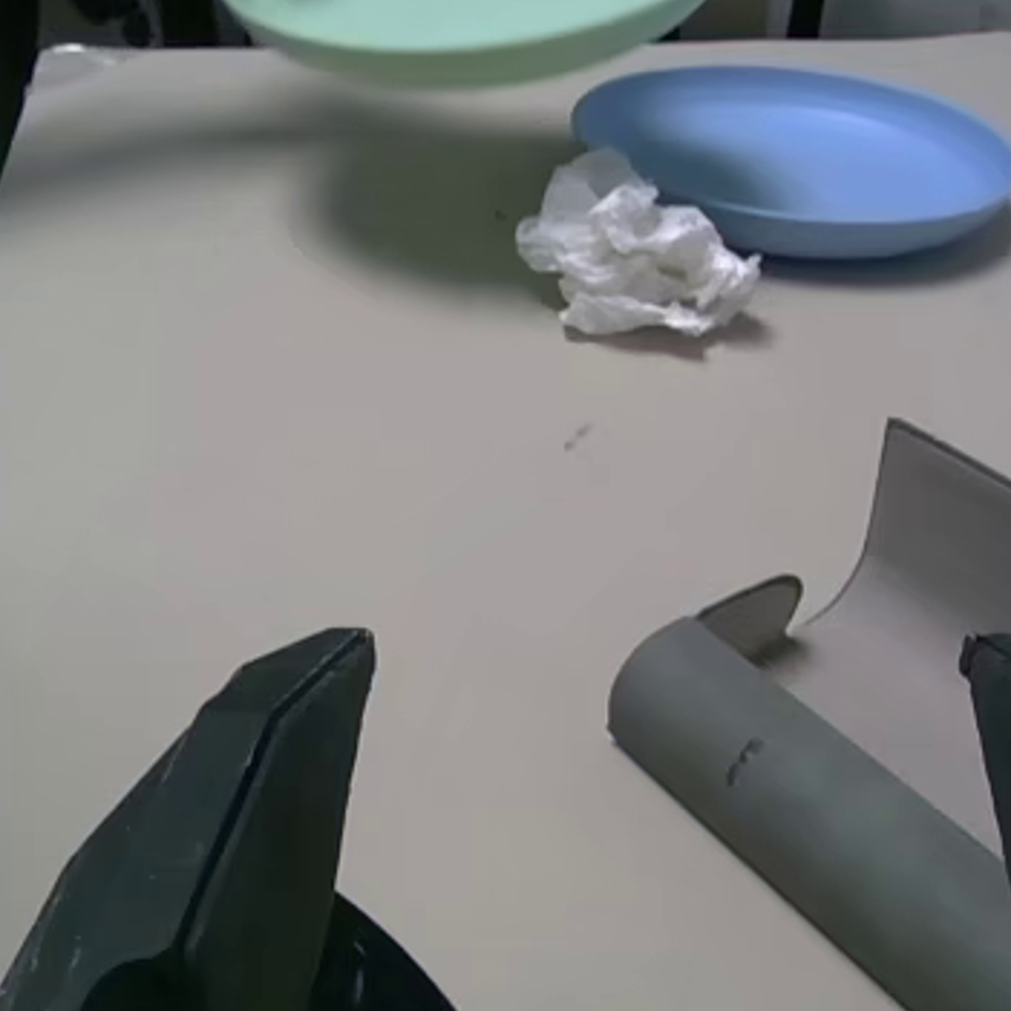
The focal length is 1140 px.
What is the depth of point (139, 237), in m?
0.42
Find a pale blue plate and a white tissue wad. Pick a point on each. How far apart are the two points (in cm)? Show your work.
Pale blue plate: pixel (810, 162), depth ~ 51.4 cm
White tissue wad: pixel (637, 263), depth ~ 37.4 cm
Gap in the image plane ~ 12.3 cm
Depth gap = 51.4 - 37.4 = 14.0 cm
Distance = sqrt(gap in the image plane**2 + depth gap**2) = sqrt(12.3**2 + 14.0**2) = 18.6 cm
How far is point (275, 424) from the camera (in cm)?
32.9
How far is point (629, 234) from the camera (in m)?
0.38
